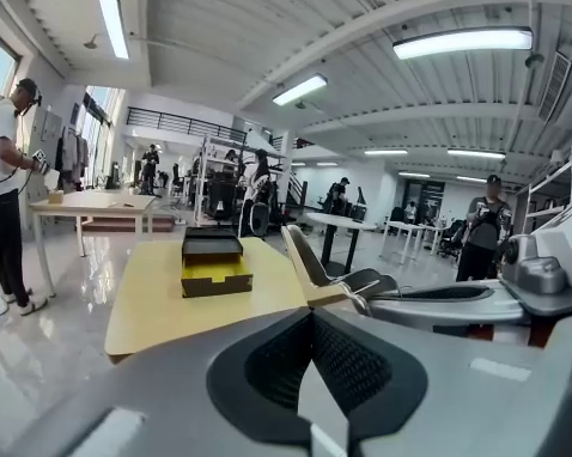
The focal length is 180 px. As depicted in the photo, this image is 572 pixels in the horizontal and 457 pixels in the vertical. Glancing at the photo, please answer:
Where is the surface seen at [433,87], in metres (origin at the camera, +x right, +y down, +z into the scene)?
(7.255, -7.313, 5.827)

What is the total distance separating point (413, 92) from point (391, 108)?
2291 millimetres

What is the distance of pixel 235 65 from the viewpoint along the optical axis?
24.843 ft

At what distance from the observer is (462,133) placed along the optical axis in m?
8.38

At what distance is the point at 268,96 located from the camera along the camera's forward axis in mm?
10669

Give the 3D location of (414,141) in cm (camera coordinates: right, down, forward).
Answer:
(1139.3, -796.6, 1276.6)

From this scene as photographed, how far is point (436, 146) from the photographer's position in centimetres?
1208.8

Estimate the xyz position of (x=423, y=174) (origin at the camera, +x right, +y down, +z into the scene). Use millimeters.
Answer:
(15292, -6239, 16314)

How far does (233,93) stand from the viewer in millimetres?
10657

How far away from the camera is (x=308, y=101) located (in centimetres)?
1061.9

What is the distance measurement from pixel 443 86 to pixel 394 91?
2.74 metres

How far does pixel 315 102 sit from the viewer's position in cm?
1084.1

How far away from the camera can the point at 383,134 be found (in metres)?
13.27

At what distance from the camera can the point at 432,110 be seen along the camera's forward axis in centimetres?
728.8

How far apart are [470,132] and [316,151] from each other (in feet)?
46.43
